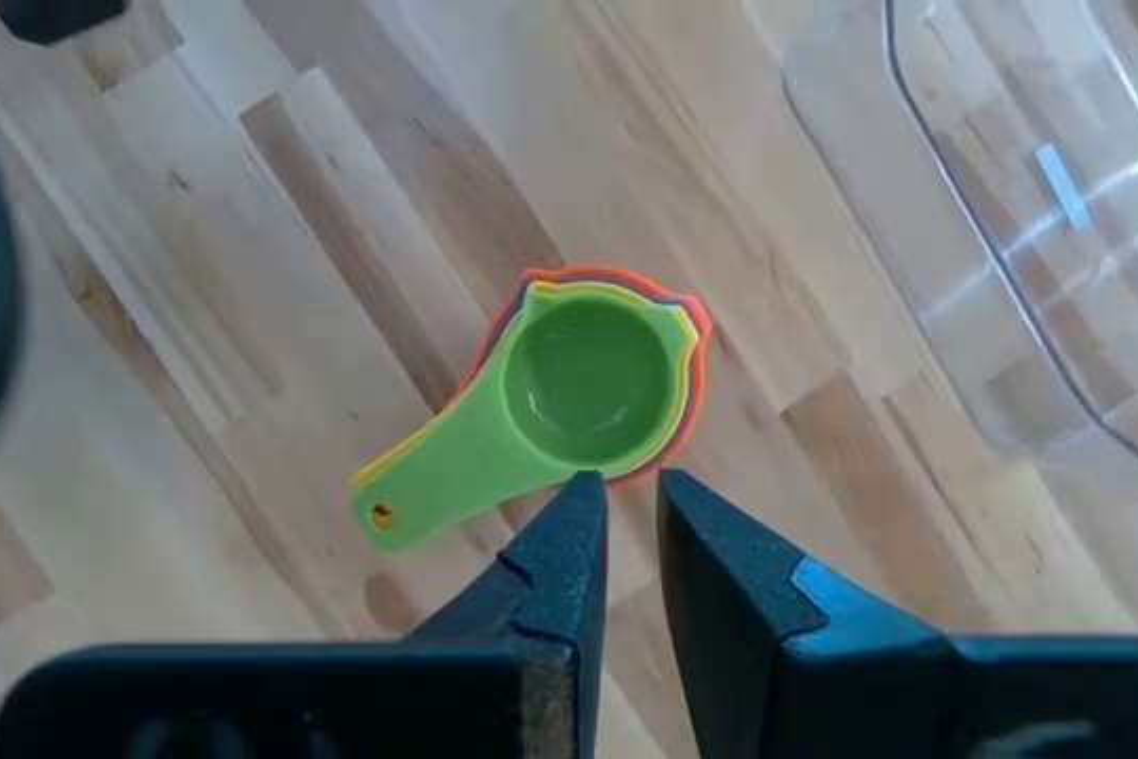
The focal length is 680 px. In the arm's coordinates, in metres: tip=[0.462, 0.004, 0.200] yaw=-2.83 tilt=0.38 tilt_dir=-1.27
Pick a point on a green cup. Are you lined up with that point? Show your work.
Green cup: at (593, 391)
Where the gripper would land: (599, 439)
Offset right in the picture ≈ -0.002 m
Offset up in the picture ≈ 0.019 m
Picture right, in the arm's axes = (cos(yaw), sin(yaw)) = (cos(-2.83), sin(-2.83)) = (-0.952, -0.307)
Picture up, in the arm's axes = (-sin(yaw), cos(yaw)) = (0.307, -0.952)
Move = offset right * picture right + offset up * picture up = -0.002 * (-0.952, -0.307) + 0.019 * (0.307, -0.952) = (0.008, -0.017) m
Goal = tip + move = (0.462, 0.004) + (0.008, -0.017) = (0.470, -0.013) m
Distance to move = sqrt(0.008^2 + (-0.017)^2) = 0.019 m
Lined up (within 0.02 m)? 0.019 < 0.02, so yes
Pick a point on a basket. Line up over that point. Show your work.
Basket: at (1067, 232)
Where the gripper would land: (599, 439)
Offset right in the picture ≈ 0.230 m
Offset up in the picture ≈ 0.096 m
Picture right, in the arm's axes = (cos(yaw), sin(yaw)) = (cos(-2.83), sin(-2.83)) = (-0.952, -0.307)
Picture up, in the arm's axes = (-sin(yaw), cos(yaw)) = (0.307, -0.952)
Move = offset right * picture right + offset up * picture up = 0.230 * (-0.952, -0.307) + 0.096 * (0.307, -0.952) = (-0.189, -0.162) m
Goal = tip + move = (0.462, 0.004) + (-0.189, -0.162) = (0.273, -0.158) m
Distance to move = sqrt((-0.189)^2 + (-0.162)^2) = 0.249 m
Lined up before moving (within 0.02 m)? 0.249 >= 0.02, so no
